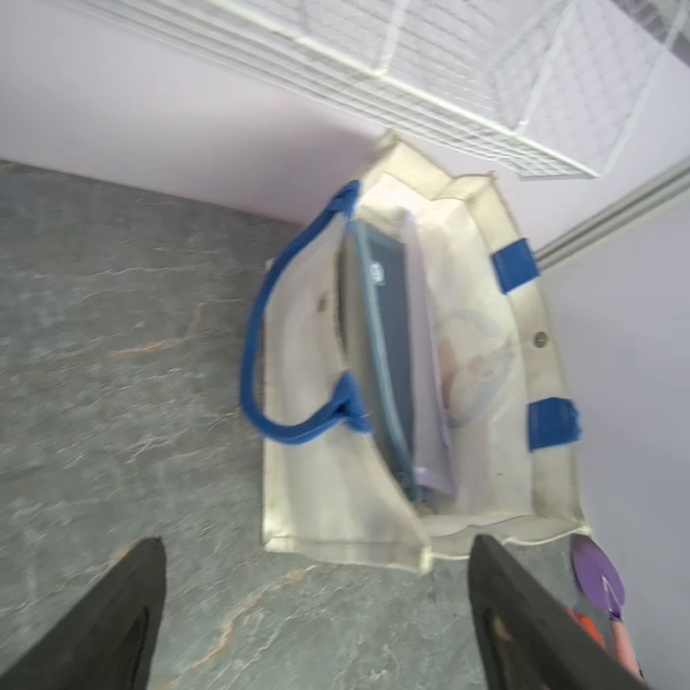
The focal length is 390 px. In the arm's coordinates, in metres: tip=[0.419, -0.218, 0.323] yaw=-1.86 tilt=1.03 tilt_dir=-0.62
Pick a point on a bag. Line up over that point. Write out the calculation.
Bag: pixel (340, 513)
Spot straight below the gripper: (141, 554)
Error right in the image ≈ 0.111 m
Error up in the image ≈ 0.025 m
Image right, in the arm's axes = (cos(yaw), sin(yaw)) = (cos(-1.86), sin(-1.86)) = (-0.285, -0.958)
Image up, in the arm's axes = (-sin(yaw), cos(yaw)) = (0.958, -0.285)
Move = error right * image right + error up * image up = 0.111 * (-0.285, -0.958) + 0.025 * (0.958, -0.285) = (-0.008, -0.113) m
Goal = tip + move = (0.419, -0.218) + (-0.008, -0.113) = (0.411, -0.331) m
Distance to move = sqrt((-0.008)^2 + (-0.113)^2) = 0.113 m
Lined up before the move (within 0.02 m)? 0.113 >= 0.02, so no
